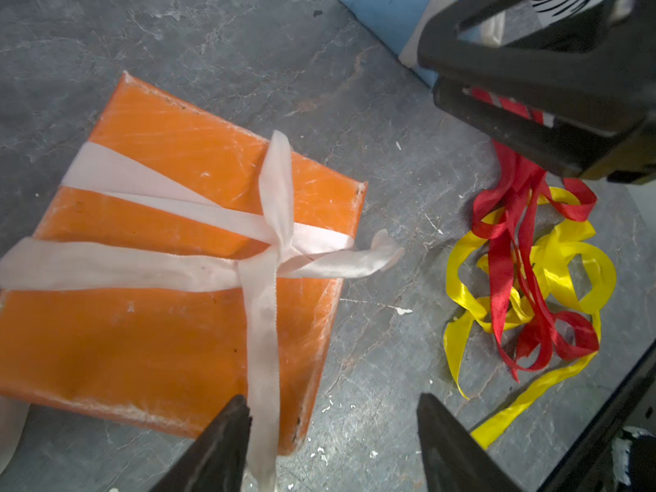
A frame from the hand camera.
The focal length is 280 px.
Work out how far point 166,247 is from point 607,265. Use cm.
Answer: 41.6 centimetres
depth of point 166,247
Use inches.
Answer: 4.7 inches
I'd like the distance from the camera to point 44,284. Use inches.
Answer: 4.1 inches
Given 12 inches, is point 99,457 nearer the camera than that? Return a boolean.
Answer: True
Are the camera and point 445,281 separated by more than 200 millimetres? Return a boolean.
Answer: True
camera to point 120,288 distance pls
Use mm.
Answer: 112 millimetres
